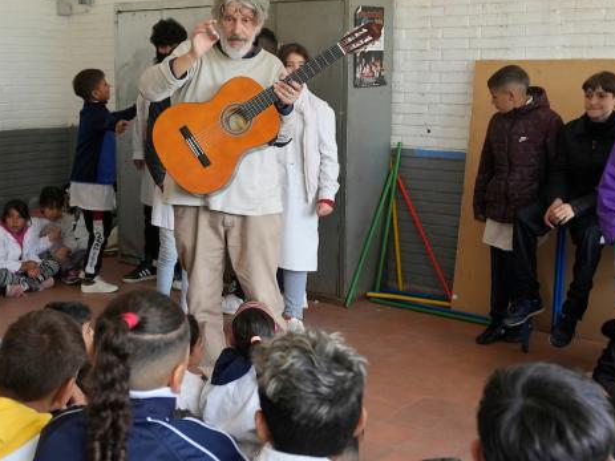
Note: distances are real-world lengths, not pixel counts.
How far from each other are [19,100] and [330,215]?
3.28 m

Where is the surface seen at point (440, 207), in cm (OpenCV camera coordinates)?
(84, -15, 575)

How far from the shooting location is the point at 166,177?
3.70 metres

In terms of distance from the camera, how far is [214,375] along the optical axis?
263 cm

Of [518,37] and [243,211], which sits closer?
[243,211]

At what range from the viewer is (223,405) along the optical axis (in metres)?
2.55

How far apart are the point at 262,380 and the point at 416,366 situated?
304 centimetres

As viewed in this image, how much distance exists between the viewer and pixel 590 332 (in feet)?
16.9

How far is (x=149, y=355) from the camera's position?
6.02 ft

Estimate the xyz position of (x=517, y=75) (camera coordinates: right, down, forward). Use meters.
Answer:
(1.11, -0.83, 4.84)

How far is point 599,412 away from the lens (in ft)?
4.53

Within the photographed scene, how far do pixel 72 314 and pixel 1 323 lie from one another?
2.59 meters

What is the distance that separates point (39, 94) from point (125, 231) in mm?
1689

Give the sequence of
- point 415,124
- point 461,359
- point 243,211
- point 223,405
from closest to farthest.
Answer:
point 223,405 → point 243,211 → point 461,359 → point 415,124

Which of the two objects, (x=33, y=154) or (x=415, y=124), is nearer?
(x=415, y=124)

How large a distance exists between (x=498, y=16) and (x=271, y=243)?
2.49 meters

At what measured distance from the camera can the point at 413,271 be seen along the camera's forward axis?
5.93m

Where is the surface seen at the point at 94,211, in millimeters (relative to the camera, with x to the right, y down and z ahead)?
(-1506, -131, 6167)

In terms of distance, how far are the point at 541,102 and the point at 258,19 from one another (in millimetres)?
1984

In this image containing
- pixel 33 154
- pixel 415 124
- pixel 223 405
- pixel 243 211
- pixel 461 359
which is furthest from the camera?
pixel 33 154

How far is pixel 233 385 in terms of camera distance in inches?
101

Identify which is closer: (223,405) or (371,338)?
(223,405)

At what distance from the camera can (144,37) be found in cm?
644
